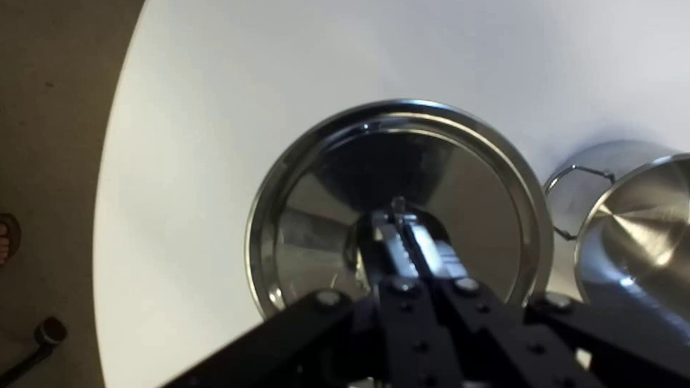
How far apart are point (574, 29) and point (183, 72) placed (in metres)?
0.221

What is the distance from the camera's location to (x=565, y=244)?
0.263 m

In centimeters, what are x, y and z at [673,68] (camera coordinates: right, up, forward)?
(17.7, 6.8, 30.1)

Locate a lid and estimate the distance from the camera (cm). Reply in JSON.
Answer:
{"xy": [397, 166], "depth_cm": 18.0}

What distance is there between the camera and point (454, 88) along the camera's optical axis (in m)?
0.307

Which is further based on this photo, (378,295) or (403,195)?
(403,195)

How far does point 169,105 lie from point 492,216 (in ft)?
0.705

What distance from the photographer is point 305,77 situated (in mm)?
308

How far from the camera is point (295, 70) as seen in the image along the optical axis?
307mm

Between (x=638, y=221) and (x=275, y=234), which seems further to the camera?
(x=638, y=221)

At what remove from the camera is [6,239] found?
3.676ft

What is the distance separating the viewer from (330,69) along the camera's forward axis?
306 mm

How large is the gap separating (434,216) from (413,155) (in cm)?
2.3

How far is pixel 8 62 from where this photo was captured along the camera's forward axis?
3.521 feet

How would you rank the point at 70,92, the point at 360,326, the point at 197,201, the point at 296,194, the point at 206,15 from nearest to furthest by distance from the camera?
1. the point at 360,326
2. the point at 296,194
3. the point at 206,15
4. the point at 197,201
5. the point at 70,92

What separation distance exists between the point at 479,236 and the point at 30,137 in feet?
3.919

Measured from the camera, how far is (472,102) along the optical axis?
12.14 inches

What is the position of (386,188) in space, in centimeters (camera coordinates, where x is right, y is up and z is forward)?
(1.4, 0.2, 18.1)
